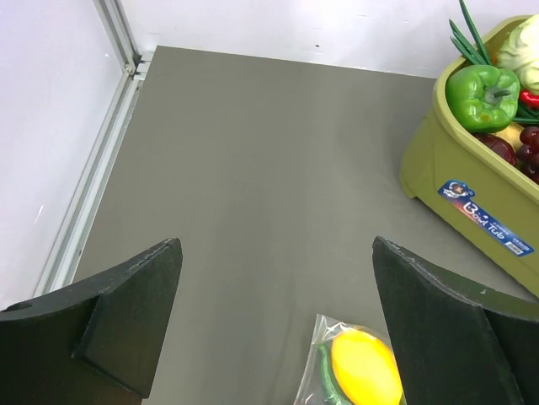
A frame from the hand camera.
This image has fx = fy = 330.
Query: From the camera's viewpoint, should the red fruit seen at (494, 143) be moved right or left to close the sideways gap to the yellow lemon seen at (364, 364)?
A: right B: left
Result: B
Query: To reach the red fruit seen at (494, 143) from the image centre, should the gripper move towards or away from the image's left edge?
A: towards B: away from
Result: B
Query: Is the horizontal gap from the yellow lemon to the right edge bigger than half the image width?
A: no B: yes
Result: A
